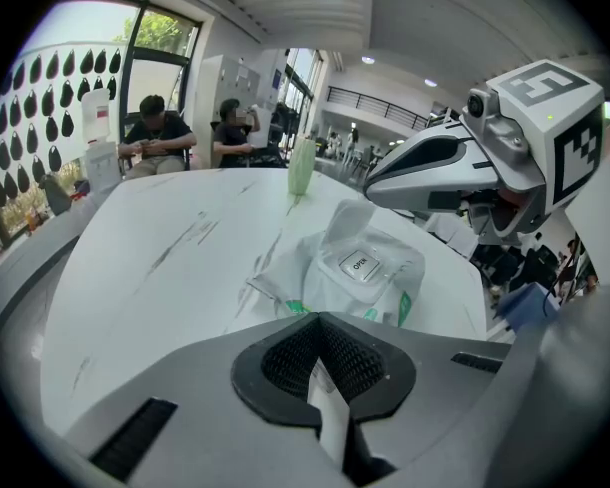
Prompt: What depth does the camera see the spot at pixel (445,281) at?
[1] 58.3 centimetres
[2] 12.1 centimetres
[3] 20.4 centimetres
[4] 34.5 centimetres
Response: 3

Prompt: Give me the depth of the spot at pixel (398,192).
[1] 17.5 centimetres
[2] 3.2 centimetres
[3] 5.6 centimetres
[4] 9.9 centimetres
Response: 4

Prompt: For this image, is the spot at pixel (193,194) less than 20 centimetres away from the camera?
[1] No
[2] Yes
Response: 1

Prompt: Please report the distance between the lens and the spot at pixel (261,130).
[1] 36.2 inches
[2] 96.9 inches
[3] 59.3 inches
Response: 2

